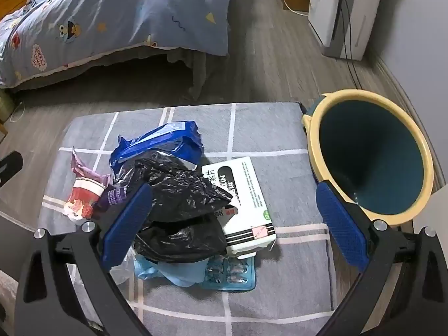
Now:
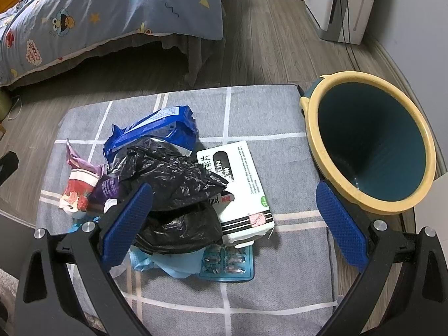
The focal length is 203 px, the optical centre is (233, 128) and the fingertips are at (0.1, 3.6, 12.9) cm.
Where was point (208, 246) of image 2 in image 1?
[212, 256]
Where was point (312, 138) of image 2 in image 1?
[312, 153]
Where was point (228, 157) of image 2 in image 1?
[232, 172]
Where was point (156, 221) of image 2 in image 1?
[163, 231]
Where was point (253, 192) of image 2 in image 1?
[256, 206]
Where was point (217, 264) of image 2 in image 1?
[219, 274]
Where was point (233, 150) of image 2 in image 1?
[237, 166]
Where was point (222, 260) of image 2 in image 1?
[224, 270]
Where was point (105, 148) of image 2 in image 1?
[111, 159]
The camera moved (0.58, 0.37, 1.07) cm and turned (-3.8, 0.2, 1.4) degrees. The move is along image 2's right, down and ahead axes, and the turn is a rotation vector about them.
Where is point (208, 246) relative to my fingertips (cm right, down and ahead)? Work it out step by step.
Match in image 1: (212, 256)
Lens distortion: too large to triangulate
Depth ~ 20.8 cm
Right of the camera ~ -2.9 cm
Down from the camera ~ 13.8 cm
From the fingertips = (right, down, depth) - fingertips = (-2.9, 13.8, 20.8) - (0.1, 3.6, 12.9) = (-3.0, 10.2, 7.9) cm
Is that point where the fingertips would close? no
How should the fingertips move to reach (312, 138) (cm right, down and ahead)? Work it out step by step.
Match in image 1: (312, 153)
Lens distortion: small
With the camera's turn undone = (312, 153) rotated by (3.8, -0.2, -1.4) degrees = (311, 137)
Parallax in x = 311 - 312 = -1 px, too small to triangulate
Depth ~ 25.5 cm
Right of the camera ~ 10.4 cm
Down from the camera ~ 1.4 cm
From the fingertips = (right, down, depth) - fingertips = (10.4, 1.4, 25.5) - (0.1, 3.6, 12.9) = (10.3, -2.2, 12.6) cm
Is that point where the fingertips would close? no
